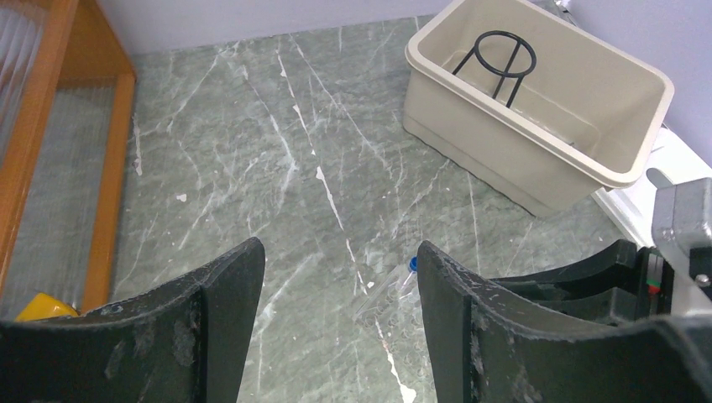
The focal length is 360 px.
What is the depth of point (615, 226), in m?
0.512
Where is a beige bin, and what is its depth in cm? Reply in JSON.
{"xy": [559, 146], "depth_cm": 37.5}
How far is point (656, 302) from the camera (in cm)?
20.5
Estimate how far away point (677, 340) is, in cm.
3.3
